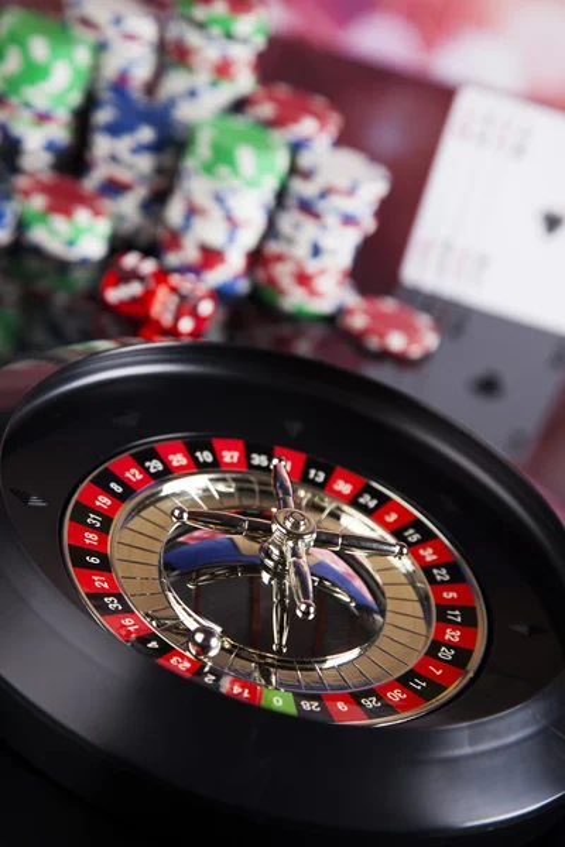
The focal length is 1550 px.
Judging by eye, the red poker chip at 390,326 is 636 millimeters from the camera.
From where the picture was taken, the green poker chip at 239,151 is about 591 millimeters away.
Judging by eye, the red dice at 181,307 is 578 millimeters from the camera.
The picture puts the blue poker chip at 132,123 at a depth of 635 millimeters.
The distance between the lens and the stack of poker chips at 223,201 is 600 millimeters.
